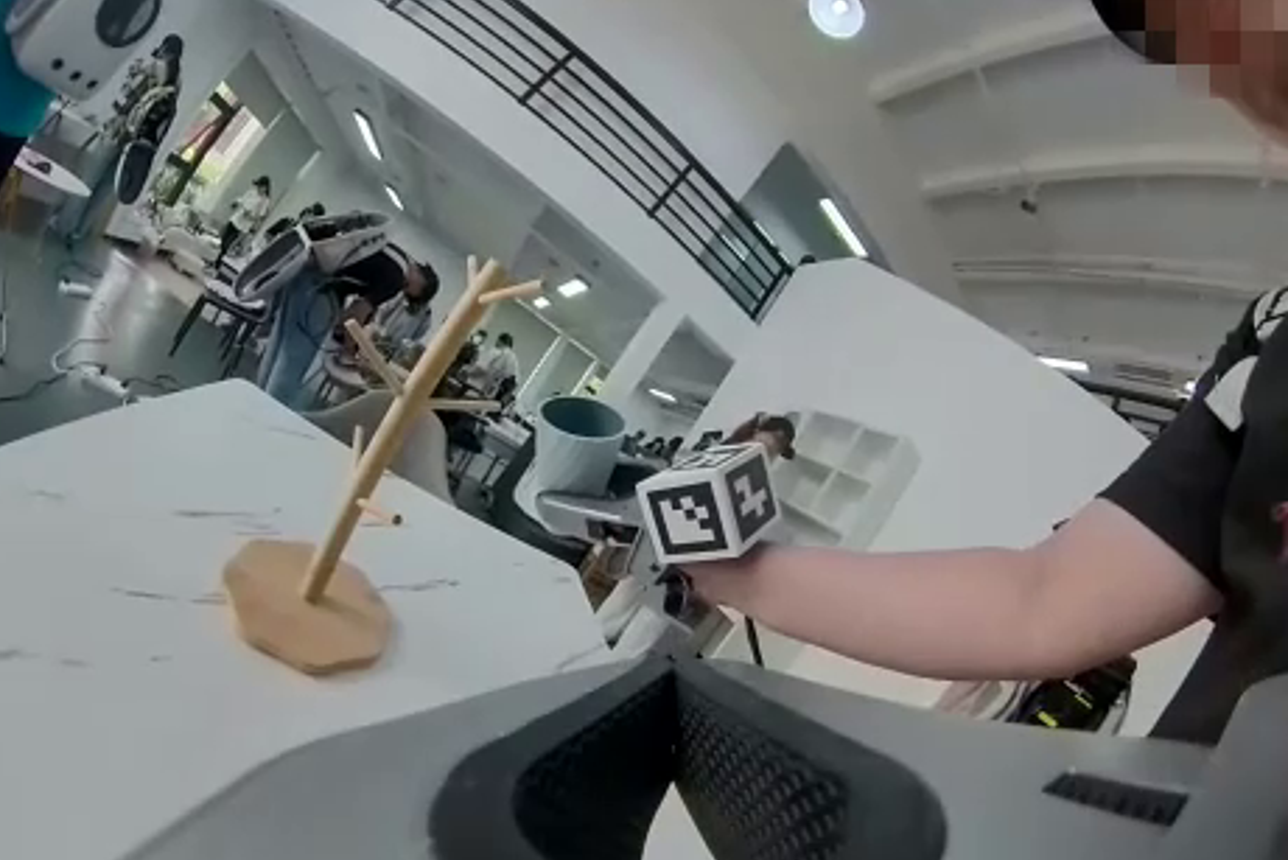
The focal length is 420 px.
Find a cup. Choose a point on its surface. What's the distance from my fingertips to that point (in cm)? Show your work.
Where the fingertips would meet: pixel (700, 644), depth ≈ 11.0 cm
Cup: pixel (583, 441), depth ≈ 34.7 cm
Ahead = object depth - fingertip depth = 34.7 - 11.0 = 23.7 cm
Right of the fingertips ≈ -8.1 cm
Down from the fingertips ≈ -6.1 cm
Straight-line distance = sqrt(ahead^2 + right^2 + down^2) = sqrt(23.7^2 + (-8.1)^2 + (-6.1)^2) = 25.8 cm
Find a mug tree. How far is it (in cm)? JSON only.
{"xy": [399, 441], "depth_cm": 29.9}
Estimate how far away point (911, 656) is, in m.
0.246
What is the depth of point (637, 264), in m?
3.587
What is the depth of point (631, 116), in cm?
323.3
